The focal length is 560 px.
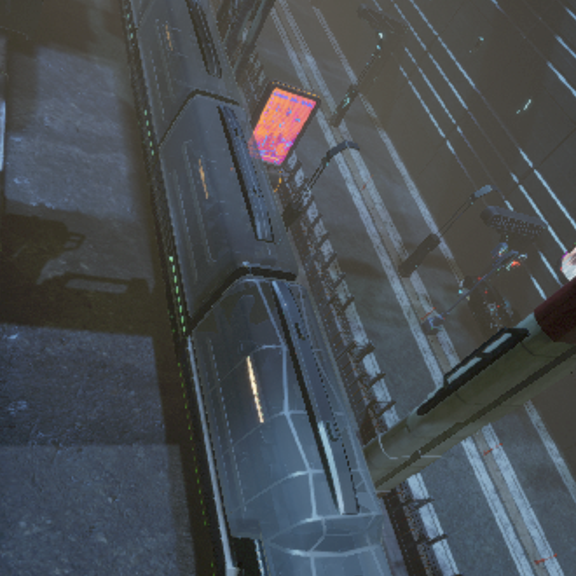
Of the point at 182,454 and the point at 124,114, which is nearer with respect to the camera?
the point at 182,454

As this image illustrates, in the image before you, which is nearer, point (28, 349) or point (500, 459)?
point (28, 349)

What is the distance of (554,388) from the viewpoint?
2563 centimetres

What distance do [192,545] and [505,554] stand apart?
11353 millimetres

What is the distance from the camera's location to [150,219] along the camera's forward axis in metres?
23.7

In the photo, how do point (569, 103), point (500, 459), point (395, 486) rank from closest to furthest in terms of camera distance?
point (395, 486) → point (500, 459) → point (569, 103)

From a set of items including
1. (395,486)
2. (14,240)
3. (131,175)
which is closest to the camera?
(395,486)

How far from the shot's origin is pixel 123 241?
72.4 ft

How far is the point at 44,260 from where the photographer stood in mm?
19589

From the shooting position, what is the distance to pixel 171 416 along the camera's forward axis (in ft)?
58.5

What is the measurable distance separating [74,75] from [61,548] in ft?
74.4

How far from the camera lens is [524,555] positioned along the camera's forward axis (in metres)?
19.7

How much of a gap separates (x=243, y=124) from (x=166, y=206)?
1184 cm

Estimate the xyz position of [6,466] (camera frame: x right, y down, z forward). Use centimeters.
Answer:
(-771, 491, 1430)

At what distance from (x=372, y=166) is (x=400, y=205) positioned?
3.18 meters

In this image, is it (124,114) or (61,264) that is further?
(124,114)

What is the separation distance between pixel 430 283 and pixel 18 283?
19.2 m

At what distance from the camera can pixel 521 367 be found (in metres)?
12.0

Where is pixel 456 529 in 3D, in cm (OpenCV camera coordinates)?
(583, 848, 1899)

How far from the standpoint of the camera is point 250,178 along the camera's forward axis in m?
17.3

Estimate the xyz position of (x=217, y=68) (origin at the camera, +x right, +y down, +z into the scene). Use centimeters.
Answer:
(-266, -782, 2128)

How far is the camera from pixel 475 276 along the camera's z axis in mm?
28294

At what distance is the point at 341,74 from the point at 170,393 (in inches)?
1196
